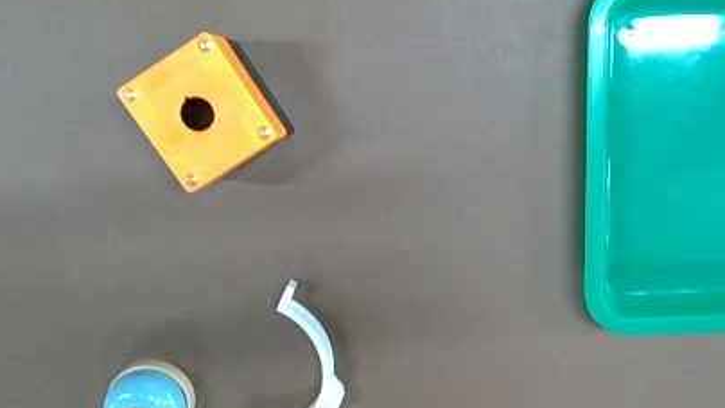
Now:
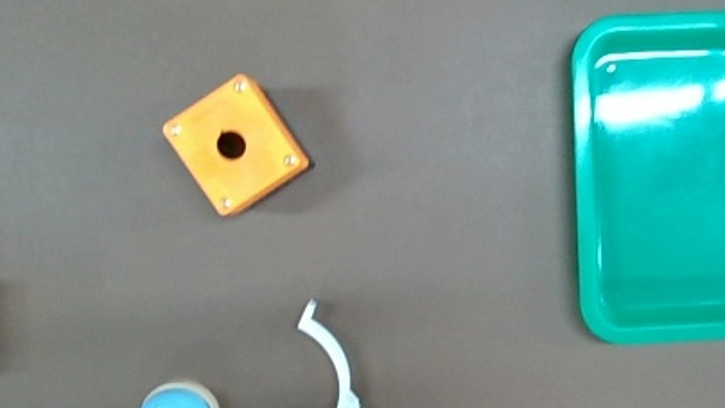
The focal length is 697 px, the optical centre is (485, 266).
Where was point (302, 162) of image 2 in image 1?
[279, 133]
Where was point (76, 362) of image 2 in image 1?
[35, 339]
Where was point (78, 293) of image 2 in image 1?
[32, 267]
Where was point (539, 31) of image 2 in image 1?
out of view
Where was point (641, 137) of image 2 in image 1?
[660, 108]
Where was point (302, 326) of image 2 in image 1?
[281, 308]
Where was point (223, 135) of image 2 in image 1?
[187, 102]
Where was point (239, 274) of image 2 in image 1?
[211, 249]
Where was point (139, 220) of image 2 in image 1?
[97, 187]
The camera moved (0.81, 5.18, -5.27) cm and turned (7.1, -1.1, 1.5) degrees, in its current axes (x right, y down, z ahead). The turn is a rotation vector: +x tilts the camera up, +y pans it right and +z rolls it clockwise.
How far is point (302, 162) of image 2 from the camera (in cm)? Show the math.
Match in image 1: (279, 133)
Lens distortion: small
With the camera's turn undone = (279, 133) rotated by (-7.1, 1.1, -1.5) degrees = (294, 226)
Shift in y = 226 - 162 = 64 px
Pixels from centre = 226 - 266 = -40 px
Depth = (focal length * move down - pixels from centre * move ahead) / shift = (697 * 5.18 - (-40) * (-5.27)) / 64 = (3610.46 - 210.8) / 64 = 3399.66 / 64 = 53.1 cm
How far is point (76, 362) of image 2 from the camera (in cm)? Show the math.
Match in image 1: (35, 339)
Lens distortion: small
With the camera's turn undone = (35, 339) rotated by (-7.1, 1.1, -1.5) degrees = (47, 438)
Shift in y = 438 - 362 = 76 px
Pixels from centre = 438 - 266 = 172 px
Depth = (focal length * move down - pixels from centre * move ahead) / shift = (697 * 5.18 - 172 * (-5.27)) / 76 = (3610.46 - (-906.44)) / 76 = 4516.9 / 76 = 59.4 cm
